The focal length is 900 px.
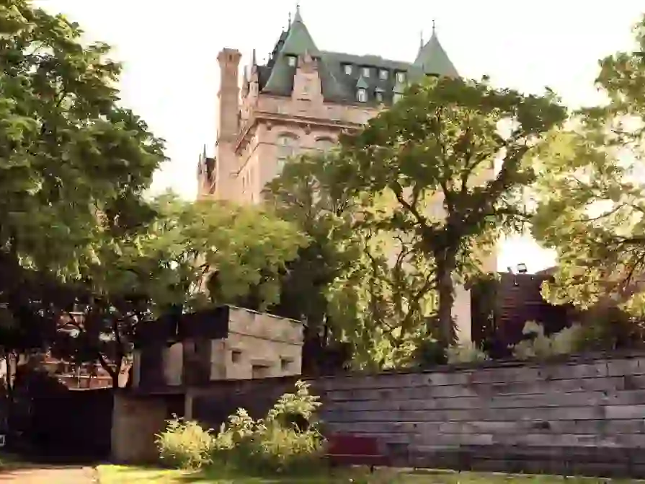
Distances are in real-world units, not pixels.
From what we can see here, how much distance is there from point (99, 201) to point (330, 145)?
50142 mm

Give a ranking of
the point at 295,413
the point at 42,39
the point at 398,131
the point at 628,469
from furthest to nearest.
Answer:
the point at 398,131
the point at 42,39
the point at 295,413
the point at 628,469

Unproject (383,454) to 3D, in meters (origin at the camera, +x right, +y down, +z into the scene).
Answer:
(1.54, 5.41, 22.95)

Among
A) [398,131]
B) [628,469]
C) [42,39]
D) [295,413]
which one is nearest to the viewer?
[628,469]

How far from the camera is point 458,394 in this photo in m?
21.7

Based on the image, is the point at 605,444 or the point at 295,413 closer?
the point at 605,444

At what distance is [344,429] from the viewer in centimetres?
2468

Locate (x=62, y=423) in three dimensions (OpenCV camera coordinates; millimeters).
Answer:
(-11973, 8331, 42013)

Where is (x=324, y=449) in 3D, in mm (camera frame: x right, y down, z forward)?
(53, 4884, 21274)

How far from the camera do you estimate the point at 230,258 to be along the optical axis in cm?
4287

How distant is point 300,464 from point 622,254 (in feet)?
43.3

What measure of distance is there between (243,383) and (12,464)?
7.78 metres

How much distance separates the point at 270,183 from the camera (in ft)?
170

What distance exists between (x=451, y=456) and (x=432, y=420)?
3.71ft

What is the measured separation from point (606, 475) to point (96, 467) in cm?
1514

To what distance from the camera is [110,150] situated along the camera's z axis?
92.3 feet

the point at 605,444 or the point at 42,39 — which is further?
the point at 42,39

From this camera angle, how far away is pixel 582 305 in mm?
30415

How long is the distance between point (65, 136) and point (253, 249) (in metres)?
17.5

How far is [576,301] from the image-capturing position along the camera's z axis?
30.2 meters

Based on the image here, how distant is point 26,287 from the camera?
3021cm

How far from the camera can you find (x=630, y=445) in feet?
57.6

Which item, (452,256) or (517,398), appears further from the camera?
(452,256)
